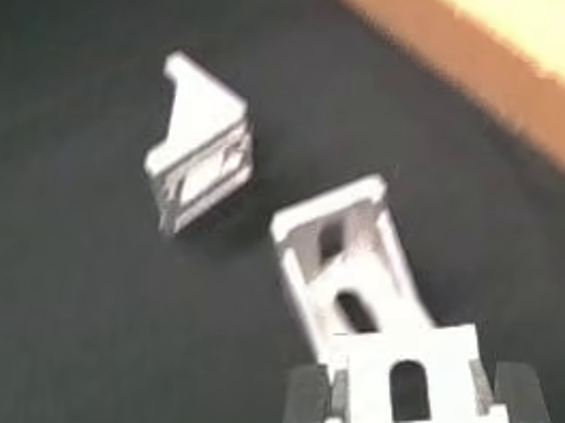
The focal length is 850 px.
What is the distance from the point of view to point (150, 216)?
1.012ft

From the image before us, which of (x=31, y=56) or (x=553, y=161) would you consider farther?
(x=31, y=56)

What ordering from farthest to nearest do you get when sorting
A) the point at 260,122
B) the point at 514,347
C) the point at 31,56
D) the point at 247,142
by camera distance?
the point at 31,56 → the point at 260,122 → the point at 247,142 → the point at 514,347

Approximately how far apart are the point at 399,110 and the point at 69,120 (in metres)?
0.13

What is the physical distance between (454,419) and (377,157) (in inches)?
7.01

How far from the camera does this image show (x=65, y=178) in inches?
12.73

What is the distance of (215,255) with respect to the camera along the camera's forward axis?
29.6 cm

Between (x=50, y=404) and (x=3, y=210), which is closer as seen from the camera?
(x=50, y=404)

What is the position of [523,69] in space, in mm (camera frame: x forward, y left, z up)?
(293, -86, 51)

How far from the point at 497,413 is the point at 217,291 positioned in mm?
151

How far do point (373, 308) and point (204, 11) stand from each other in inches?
6.83

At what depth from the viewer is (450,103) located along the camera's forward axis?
13.03 inches

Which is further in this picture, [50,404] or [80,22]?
[80,22]

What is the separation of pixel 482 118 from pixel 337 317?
0.349 feet

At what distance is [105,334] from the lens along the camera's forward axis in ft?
0.92

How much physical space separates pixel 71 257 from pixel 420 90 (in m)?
0.15

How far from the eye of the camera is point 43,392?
271 millimetres

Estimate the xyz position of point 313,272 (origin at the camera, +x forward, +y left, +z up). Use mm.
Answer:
(275, -10, -19)

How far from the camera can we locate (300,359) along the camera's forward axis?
270 millimetres

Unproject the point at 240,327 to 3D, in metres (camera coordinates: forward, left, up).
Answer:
(0.279, 0.013, -0.037)

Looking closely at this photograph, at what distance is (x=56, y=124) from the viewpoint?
1.120 ft

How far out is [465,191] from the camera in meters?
0.30

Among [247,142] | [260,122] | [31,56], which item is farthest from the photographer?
[31,56]
